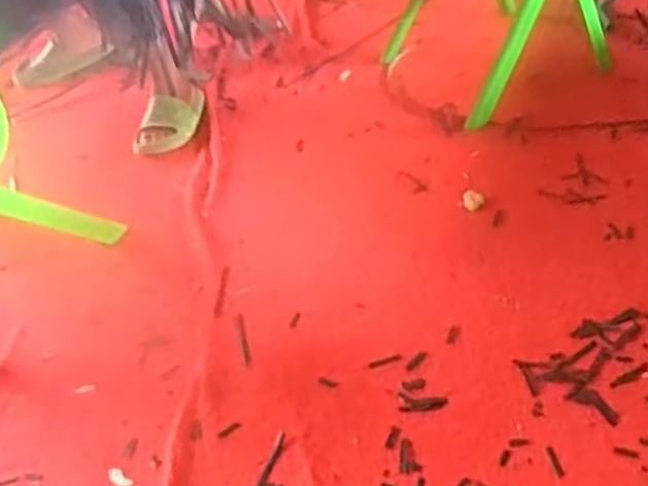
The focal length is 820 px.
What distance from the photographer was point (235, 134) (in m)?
1.729

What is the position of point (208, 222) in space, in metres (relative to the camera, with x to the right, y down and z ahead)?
(-0.193, -0.037, 1.516)

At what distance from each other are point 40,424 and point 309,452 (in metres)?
0.404

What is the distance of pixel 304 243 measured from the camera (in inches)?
56.53

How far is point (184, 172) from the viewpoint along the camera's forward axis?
165.2 centimetres

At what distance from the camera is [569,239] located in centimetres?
133.4

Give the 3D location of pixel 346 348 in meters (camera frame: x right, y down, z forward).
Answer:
(0.041, 0.157, 1.247)

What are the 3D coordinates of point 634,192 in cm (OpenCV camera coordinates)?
(55.1, -9.0, 138.2)

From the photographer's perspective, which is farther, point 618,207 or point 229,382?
point 618,207

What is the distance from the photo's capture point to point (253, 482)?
1108 millimetres

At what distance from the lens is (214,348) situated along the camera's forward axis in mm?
1298

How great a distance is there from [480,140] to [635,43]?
0.479 metres

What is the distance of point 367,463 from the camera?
108.9 cm

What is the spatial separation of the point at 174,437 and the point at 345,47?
111.3 cm

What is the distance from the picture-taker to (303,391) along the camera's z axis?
1.200 metres

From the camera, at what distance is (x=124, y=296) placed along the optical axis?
1.427 m

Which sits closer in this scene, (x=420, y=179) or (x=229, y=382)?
(x=229, y=382)

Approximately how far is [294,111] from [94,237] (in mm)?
488

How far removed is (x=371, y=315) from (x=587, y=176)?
491 millimetres

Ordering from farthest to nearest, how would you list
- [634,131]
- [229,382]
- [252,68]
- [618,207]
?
1. [252,68]
2. [634,131]
3. [618,207]
4. [229,382]

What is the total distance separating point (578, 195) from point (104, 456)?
2.824 feet

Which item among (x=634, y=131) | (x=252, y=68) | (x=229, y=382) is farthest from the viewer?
(x=252, y=68)

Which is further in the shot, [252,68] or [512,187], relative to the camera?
[252,68]
